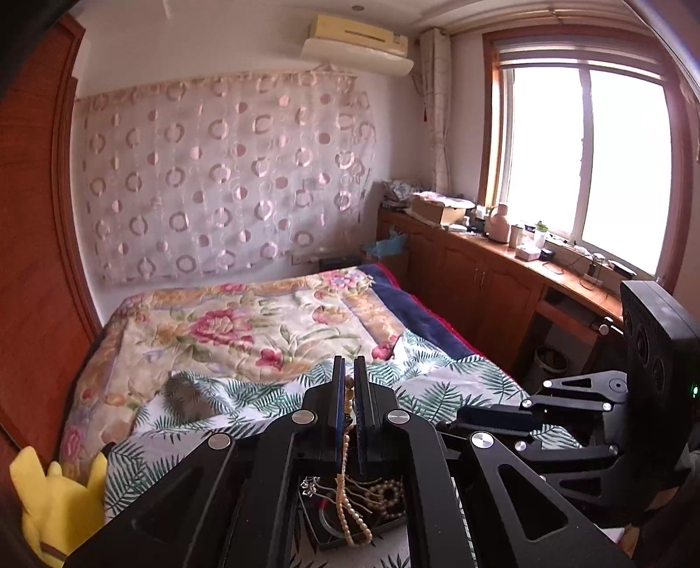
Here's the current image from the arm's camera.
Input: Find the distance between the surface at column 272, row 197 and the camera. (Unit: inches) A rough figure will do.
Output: 70 in.
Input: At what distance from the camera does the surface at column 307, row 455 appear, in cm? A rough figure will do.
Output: 7 cm.
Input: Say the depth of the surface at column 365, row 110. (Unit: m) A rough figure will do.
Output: 1.73 m.
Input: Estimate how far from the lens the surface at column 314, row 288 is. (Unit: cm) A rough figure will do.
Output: 131 cm.
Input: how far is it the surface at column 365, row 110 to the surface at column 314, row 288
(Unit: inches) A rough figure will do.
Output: 59 in.
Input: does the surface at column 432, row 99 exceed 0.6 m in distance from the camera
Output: Yes.
